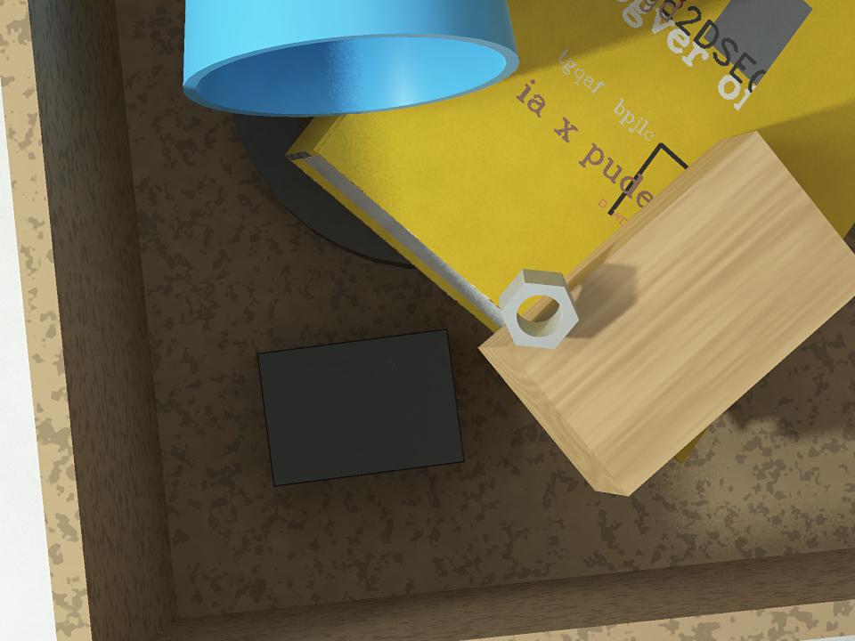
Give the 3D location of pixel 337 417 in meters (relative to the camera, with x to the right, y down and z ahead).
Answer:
(-0.024, 0.025, 0.704)

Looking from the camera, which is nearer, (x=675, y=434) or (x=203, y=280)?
(x=675, y=434)

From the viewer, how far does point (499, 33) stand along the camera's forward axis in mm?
593

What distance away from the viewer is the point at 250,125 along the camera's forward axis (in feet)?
2.34

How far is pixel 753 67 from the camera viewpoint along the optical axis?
68.2cm

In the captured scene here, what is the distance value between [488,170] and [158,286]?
4.75 inches

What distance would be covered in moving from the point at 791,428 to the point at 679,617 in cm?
17.6

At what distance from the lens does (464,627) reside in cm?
60.0

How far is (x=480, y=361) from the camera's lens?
28.91 inches

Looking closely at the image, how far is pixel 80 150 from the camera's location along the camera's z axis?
2.074ft

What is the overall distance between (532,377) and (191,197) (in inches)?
5.58

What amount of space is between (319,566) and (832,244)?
0.567ft

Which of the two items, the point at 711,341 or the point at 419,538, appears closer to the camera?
the point at 711,341

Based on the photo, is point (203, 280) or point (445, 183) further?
point (203, 280)

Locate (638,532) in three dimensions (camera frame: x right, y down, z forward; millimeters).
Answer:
(57, 58, 732)

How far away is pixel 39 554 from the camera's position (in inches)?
29.01

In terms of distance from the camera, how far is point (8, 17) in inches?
22.48

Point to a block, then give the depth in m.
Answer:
(680, 314), 0.645 m
